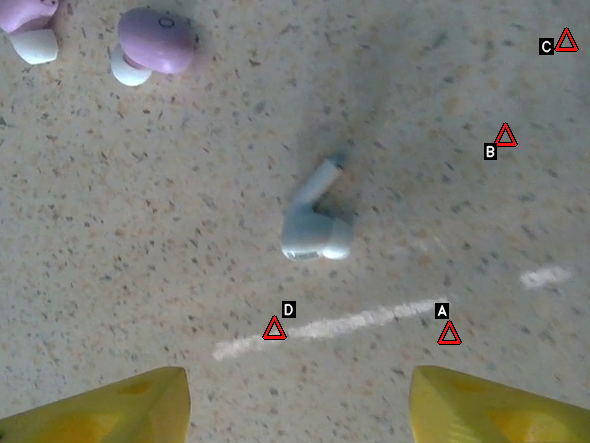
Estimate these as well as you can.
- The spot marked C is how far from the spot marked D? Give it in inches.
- 5in
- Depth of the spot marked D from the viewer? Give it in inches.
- 6in
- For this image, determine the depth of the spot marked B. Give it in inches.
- 5in
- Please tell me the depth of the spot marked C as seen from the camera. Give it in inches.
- 4in
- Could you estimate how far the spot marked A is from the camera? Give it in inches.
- 5in
